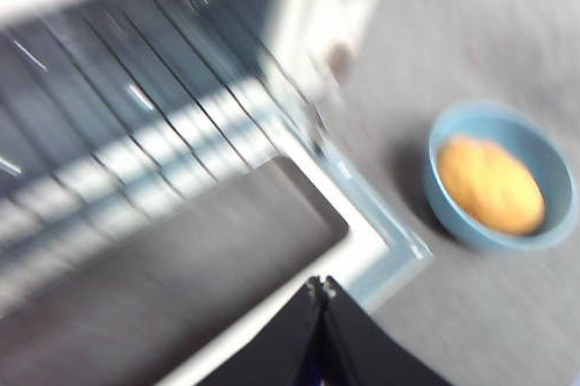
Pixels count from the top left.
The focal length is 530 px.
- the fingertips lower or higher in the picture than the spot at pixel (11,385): higher
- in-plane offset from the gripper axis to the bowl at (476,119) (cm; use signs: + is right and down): 12.8, 3.0
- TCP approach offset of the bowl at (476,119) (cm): 32.5
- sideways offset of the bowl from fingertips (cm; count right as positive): 12.8
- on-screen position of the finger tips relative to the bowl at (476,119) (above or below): below
